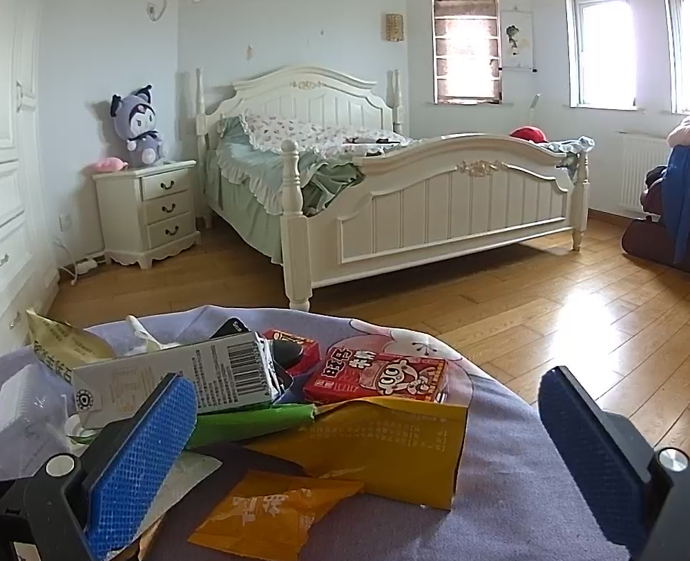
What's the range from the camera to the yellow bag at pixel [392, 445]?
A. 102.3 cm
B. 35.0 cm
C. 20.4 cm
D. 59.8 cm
C
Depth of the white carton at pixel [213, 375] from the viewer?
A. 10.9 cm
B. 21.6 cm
B
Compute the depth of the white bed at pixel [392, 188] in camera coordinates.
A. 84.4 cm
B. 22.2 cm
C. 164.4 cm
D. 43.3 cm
C
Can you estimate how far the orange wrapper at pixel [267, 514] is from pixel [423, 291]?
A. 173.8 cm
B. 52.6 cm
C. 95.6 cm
A
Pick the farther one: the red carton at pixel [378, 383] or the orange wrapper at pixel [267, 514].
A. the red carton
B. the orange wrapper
A
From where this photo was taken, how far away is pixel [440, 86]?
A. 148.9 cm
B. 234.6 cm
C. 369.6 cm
C
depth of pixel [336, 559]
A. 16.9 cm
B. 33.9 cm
A
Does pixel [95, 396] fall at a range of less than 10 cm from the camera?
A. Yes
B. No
B
